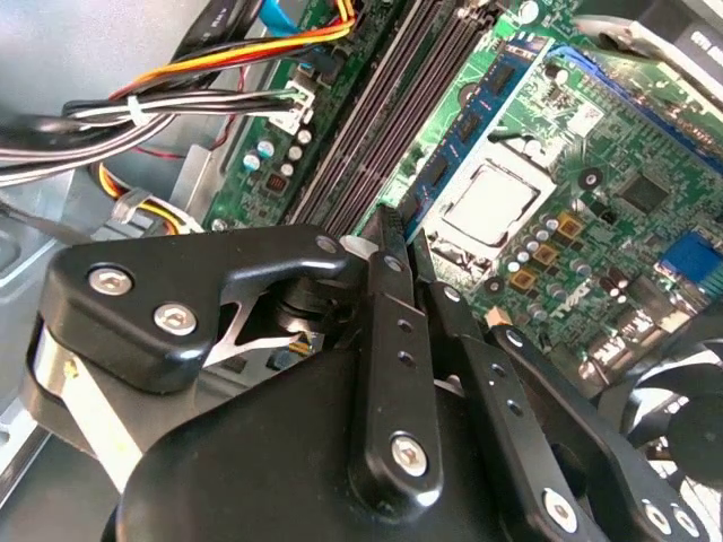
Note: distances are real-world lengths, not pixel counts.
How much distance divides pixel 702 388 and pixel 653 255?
81 millimetres

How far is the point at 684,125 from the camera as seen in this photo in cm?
17.1

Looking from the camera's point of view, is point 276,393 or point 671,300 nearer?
point 276,393

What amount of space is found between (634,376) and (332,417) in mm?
204

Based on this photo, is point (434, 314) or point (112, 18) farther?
point (112, 18)

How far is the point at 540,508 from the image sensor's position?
0.065 meters

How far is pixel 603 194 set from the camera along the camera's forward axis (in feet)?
0.739

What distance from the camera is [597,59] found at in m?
0.168

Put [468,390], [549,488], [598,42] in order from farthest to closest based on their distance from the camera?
1. [598,42]
2. [468,390]
3. [549,488]

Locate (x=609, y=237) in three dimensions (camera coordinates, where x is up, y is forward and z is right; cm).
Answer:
(1.6, 23.9, 13.4)

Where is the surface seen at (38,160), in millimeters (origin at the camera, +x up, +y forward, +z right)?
(34, 143, -104)

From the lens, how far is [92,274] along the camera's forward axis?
7.3 cm

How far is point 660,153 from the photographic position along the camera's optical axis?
8.42 inches

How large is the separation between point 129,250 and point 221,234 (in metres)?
0.022

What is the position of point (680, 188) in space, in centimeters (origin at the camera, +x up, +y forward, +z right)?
(4.0, 22.3, 16.1)

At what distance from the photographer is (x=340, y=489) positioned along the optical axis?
0.209 ft

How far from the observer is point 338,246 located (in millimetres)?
120

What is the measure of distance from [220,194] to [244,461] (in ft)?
0.603

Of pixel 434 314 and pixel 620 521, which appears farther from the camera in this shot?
pixel 434 314

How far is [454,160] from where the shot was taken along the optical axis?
0.149m

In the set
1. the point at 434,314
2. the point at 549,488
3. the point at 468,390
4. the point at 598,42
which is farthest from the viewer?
the point at 598,42

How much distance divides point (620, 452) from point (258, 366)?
243 mm

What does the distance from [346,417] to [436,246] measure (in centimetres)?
17.0
